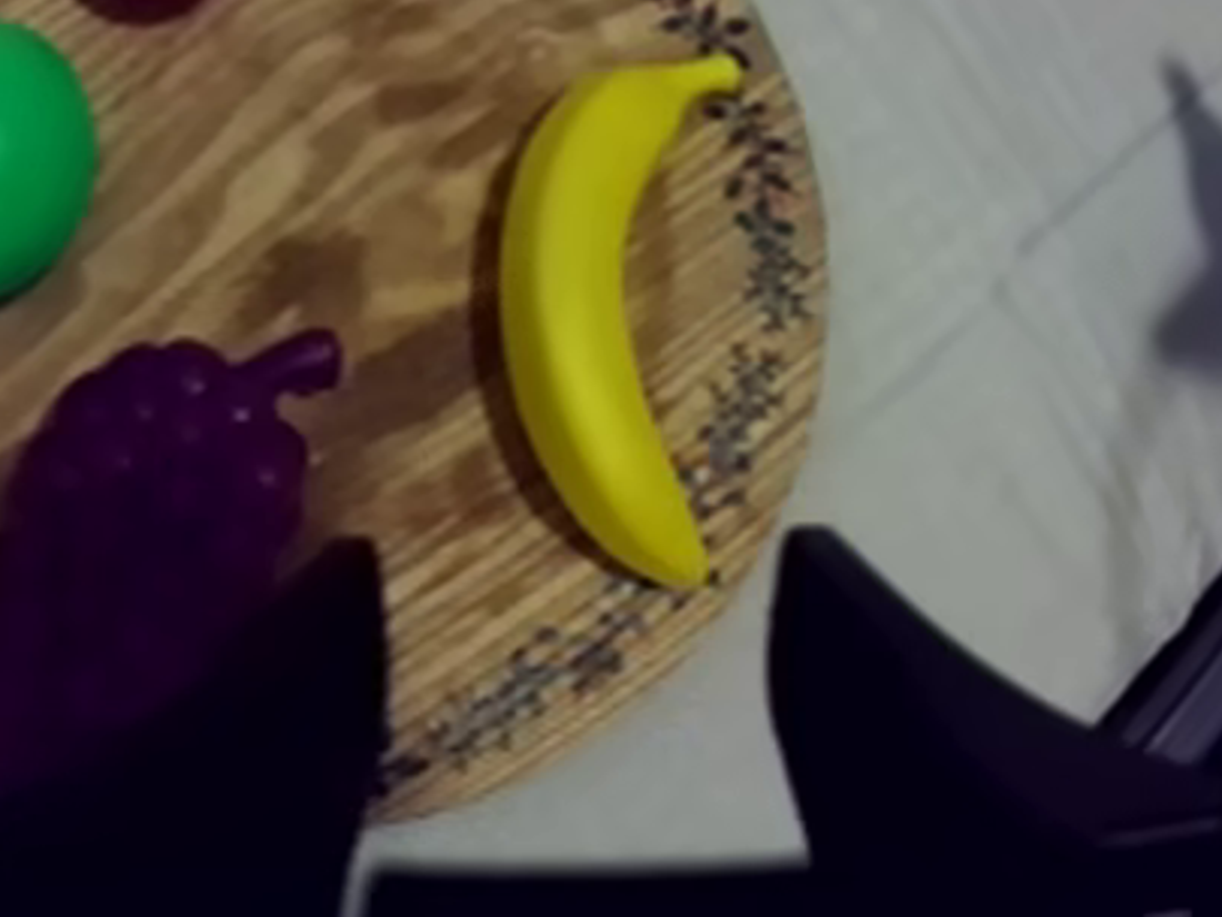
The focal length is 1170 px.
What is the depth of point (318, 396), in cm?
32.3
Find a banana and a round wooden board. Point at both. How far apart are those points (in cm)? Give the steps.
Banana: pixel (592, 327), depth ≈ 31.2 cm
Round wooden board: pixel (369, 179), depth ≈ 33.5 cm
Gap in the image plane ≈ 7.8 cm
Depth gap = 33.5 - 31.2 = 2.3 cm
Total distance = sqrt(gap in the image plane^2 + depth gap^2) = sqrt(7.8^2 + 2.3^2) = 8.1 cm
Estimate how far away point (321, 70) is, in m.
0.335
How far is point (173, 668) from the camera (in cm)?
26.0
